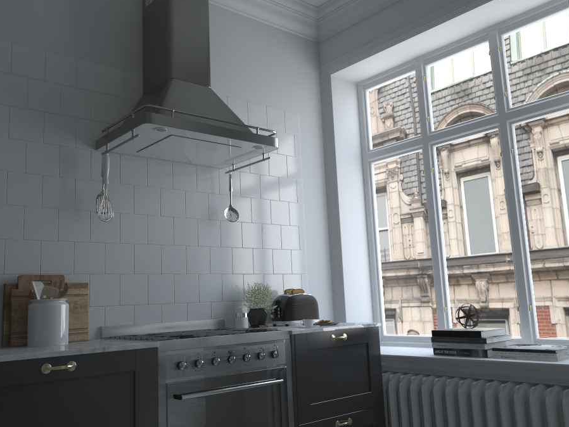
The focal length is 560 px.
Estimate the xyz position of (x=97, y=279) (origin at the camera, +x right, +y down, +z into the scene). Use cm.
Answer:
(-98, 35, 293)

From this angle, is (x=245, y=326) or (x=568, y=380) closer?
(x=568, y=380)

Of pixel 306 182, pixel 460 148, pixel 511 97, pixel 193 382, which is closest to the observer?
pixel 193 382

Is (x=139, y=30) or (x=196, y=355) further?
(x=139, y=30)

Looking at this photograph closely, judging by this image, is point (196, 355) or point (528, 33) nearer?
point (196, 355)

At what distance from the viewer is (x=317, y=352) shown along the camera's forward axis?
3.06m

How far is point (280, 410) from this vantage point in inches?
111

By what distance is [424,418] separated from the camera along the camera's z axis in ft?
10.4

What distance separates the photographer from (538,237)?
11.0ft

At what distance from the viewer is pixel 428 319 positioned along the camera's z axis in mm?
3886

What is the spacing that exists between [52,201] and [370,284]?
237 centimetres

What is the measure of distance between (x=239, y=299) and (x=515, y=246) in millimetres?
1708

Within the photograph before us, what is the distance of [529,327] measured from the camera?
3324mm

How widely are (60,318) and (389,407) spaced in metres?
2.01

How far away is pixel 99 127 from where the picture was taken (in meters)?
3.06

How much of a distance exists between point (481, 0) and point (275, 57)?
4.65 feet

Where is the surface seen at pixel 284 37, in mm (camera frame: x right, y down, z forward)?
(-3, -1295, 4130)

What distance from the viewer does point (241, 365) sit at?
272 centimetres

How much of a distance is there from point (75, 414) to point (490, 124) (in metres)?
2.89

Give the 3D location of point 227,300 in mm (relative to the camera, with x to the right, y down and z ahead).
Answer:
(-349, 536, 3453)

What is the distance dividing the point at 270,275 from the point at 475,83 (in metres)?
1.86

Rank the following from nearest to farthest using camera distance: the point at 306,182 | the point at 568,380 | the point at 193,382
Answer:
the point at 193,382
the point at 568,380
the point at 306,182

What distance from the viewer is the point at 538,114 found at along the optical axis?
3.39m
